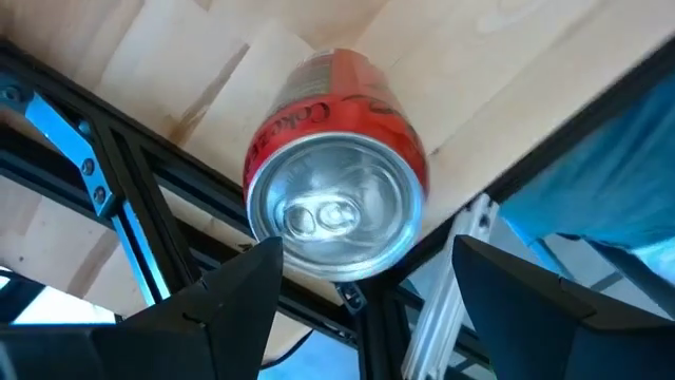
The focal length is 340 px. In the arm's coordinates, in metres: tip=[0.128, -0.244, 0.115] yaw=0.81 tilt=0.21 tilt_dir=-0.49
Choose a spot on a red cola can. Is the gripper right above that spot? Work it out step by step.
Red cola can: pixel (335, 172)
Going straight down, the gripper lands at: (371, 250)
Offset right in the picture ≈ -0.011 m
Offset up in the picture ≈ 0.026 m
Picture right, in the arm's axes = (cos(yaw), sin(yaw)) = (cos(0.81), sin(0.81)) = (0.689, 0.724)
Picture up, in the arm's axes = (-sin(yaw), cos(yaw)) = (-0.724, 0.689)
Move = offset right × picture right + offset up × picture up = -0.011 × (0.689, 0.724) + 0.026 × (-0.724, 0.689) = (-0.026, 0.010) m
Target = tip + move = (0.128, -0.244) + (-0.026, 0.010) = (0.102, -0.234) m
Length of the move = √((-0.026)² + 0.010²) = 0.028 m
Lined up (within 0.02 m)? 0.028 ≥ 0.02, so no
